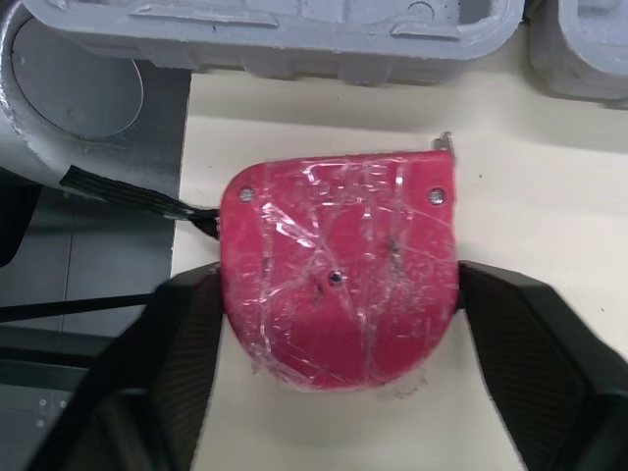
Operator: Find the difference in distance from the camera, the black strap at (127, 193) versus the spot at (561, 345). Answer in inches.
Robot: 2 inches
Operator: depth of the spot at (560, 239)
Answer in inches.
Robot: 4 inches
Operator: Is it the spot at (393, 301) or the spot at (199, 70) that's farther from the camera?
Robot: The spot at (199, 70)
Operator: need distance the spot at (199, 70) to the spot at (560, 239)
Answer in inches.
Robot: 5 inches
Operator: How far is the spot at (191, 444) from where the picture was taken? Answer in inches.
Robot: 3 inches
